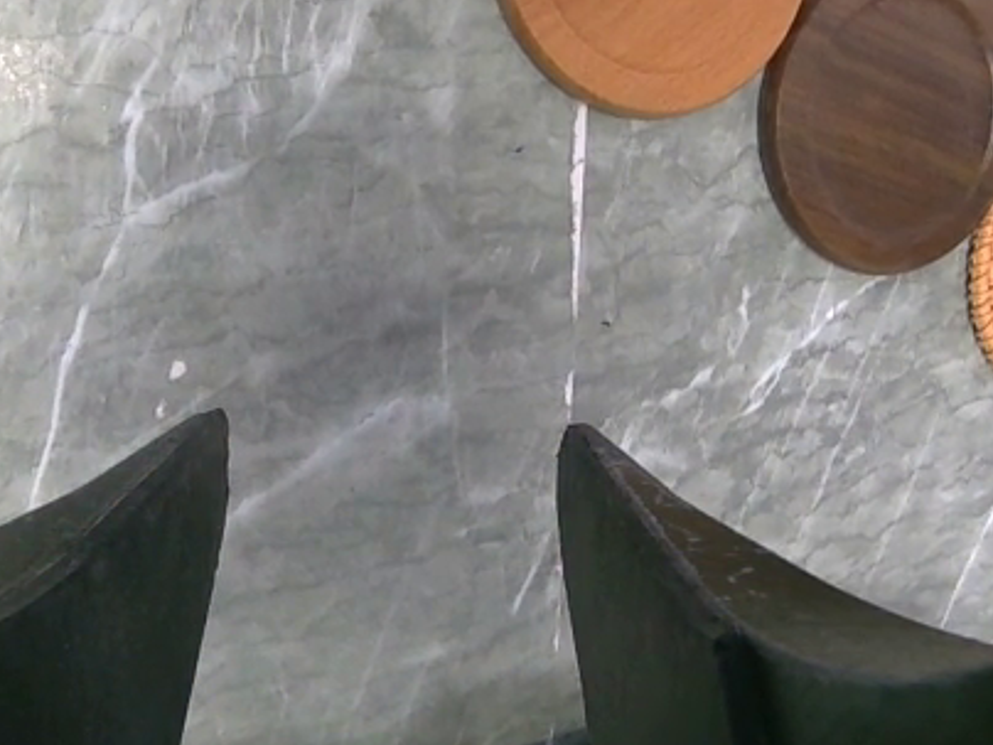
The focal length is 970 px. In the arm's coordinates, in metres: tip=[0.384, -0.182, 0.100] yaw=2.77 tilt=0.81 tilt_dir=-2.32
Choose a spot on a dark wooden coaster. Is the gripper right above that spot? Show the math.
Dark wooden coaster: at (893, 84)
Where the gripper would land: (277, 352)
Gap right in the image ≈ 0.170 m
Gap up in the image ≈ 0.068 m
Image right, in the arm's axes = (cos(yaw), sin(yaw)) = (cos(2.77), sin(2.77)) = (-0.932, 0.363)
Image up, in the arm's axes = (-sin(yaw), cos(yaw)) = (-0.363, -0.932)
Move = gap right * image right + gap up * image up = 0.170 * (-0.932, 0.363) + 0.068 * (-0.363, -0.932) = (-0.183, -0.002) m
Goal = tip + move = (0.384, -0.182) + (-0.183, -0.002) = (0.201, -0.184) m
Length of the move = sqrt((-0.183)^2 + (-0.002)^2) = 0.183 m
Lined up (within 0.02 m)? 0.183 >= 0.02, so no
